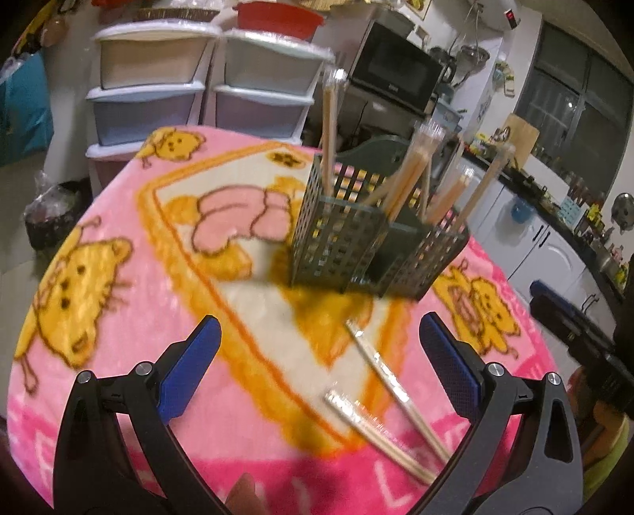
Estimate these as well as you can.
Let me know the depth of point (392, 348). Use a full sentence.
Point (392, 348) lies at roughly 9.0 inches from the camera.

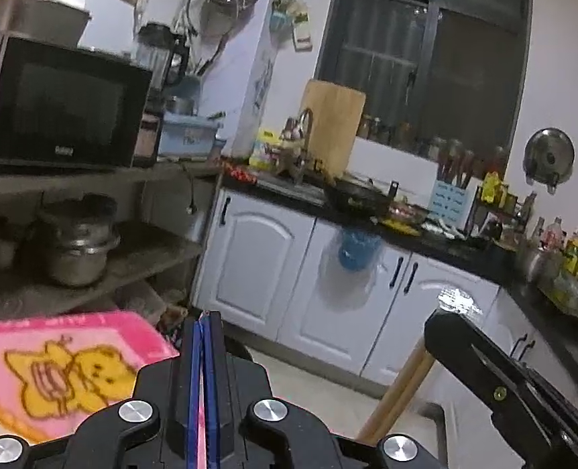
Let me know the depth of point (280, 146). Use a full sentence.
Point (280, 146) lies at roughly 81.5 inches from the camera.

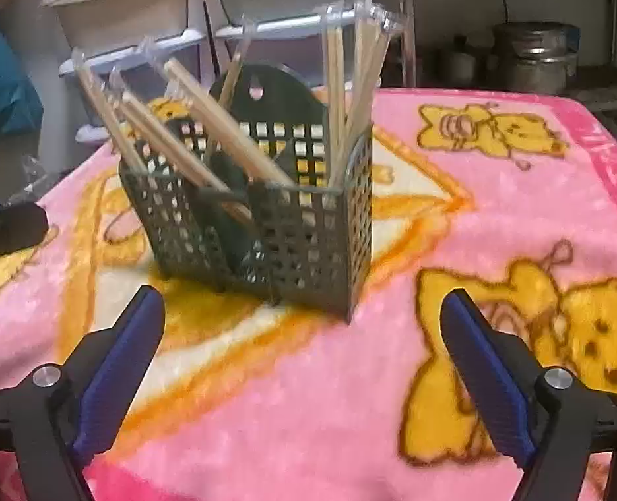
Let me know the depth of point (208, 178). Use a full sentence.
Point (208, 178) lies at roughly 10.2 inches from the camera.

